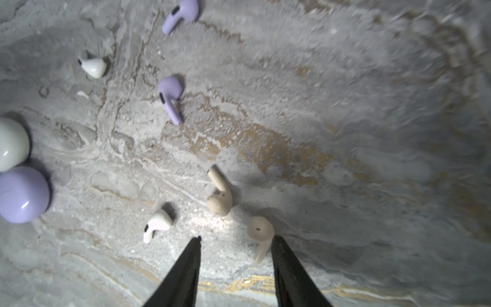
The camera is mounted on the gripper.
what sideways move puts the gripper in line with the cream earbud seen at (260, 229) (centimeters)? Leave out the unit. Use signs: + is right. 1.7
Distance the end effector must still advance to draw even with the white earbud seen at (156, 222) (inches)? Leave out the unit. 1.2
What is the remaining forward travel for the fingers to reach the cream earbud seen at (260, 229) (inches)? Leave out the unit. 0.7
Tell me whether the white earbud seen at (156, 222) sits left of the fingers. yes
